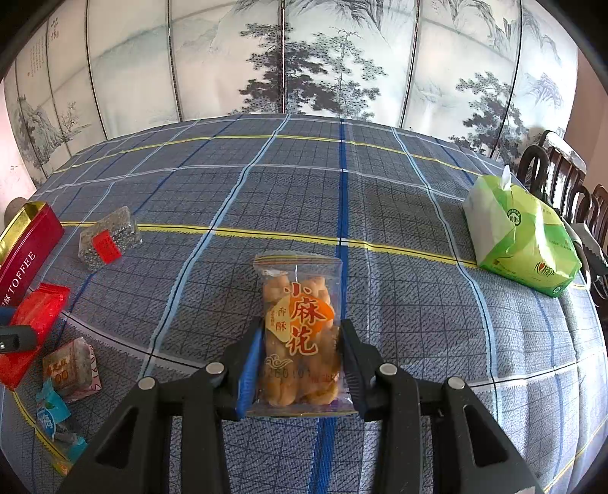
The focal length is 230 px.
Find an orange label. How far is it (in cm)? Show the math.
Position in the image: (298, 316)
Edges: (283, 342), (319, 299)
Apparent size = √((319 − 283)² + (342 − 299)²) = 56 px
True size ≈ 2.8 cm
Depth = focal length × true size ÷ apparent size = 230 × 2.8 ÷ 56 = 11.5 cm
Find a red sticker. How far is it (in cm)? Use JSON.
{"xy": [102, 242], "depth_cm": 14.0}
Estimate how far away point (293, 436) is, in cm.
9.0
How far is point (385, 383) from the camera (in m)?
0.068
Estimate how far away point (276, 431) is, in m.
0.091
